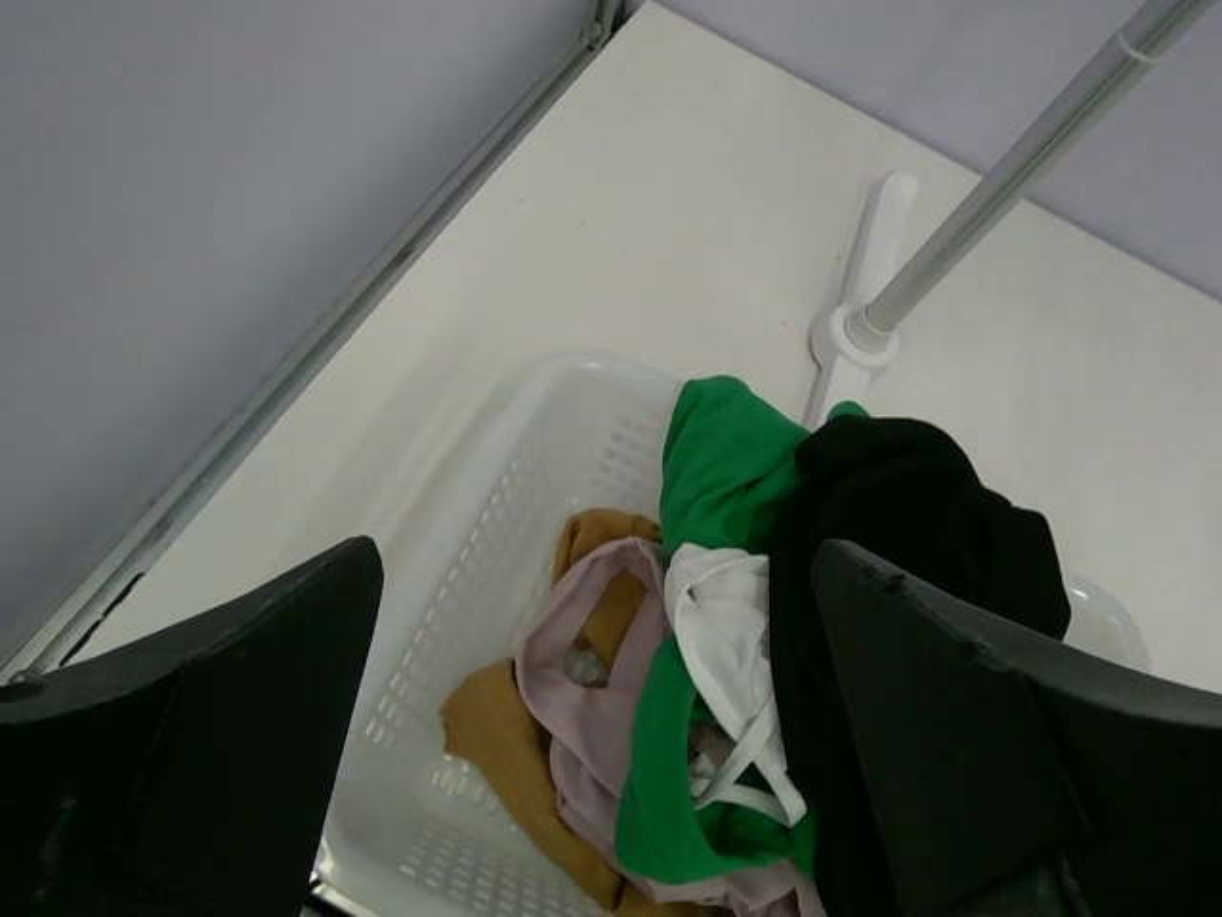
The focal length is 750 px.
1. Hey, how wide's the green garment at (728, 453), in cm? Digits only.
6.8
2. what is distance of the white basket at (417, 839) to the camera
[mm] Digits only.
325
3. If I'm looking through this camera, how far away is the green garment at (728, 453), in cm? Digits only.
36.2
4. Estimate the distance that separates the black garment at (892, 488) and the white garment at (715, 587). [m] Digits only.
0.091
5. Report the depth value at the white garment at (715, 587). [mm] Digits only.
328
